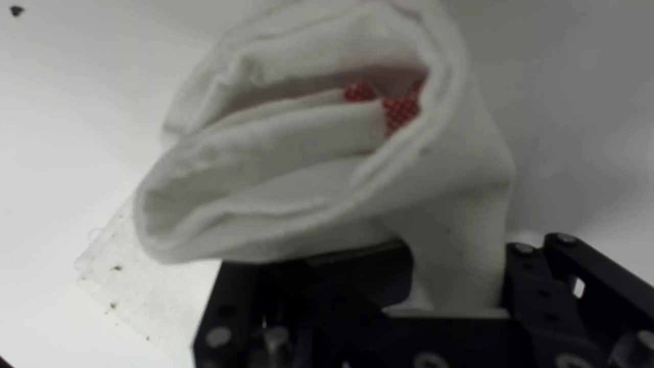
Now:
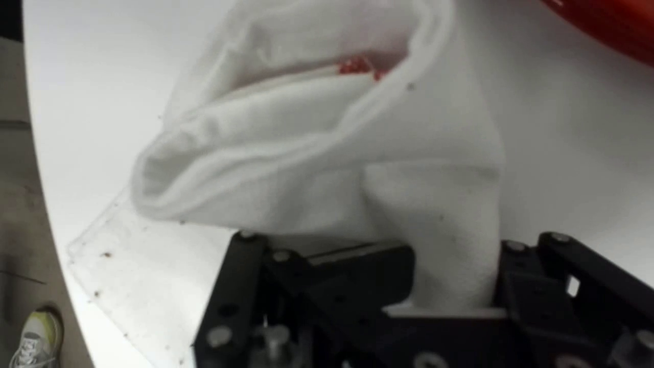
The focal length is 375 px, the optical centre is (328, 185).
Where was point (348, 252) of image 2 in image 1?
moved
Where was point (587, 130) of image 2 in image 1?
out of view
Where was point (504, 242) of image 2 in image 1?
on the gripper
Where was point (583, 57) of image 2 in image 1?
out of view
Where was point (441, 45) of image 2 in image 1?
moved
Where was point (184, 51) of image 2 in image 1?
out of view
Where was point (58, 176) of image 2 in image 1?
out of view
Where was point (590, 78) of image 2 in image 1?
out of view
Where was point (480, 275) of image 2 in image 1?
moved
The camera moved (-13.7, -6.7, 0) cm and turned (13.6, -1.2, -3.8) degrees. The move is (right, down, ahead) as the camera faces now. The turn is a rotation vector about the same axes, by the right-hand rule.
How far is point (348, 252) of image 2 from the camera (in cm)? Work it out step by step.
In image 1: it moved, so can't triangulate
Depth by eye ≈ 12.9 cm
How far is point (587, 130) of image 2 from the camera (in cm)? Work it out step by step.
In image 1: out of view, so can't triangulate
Depth by eye ≈ 15.0 cm
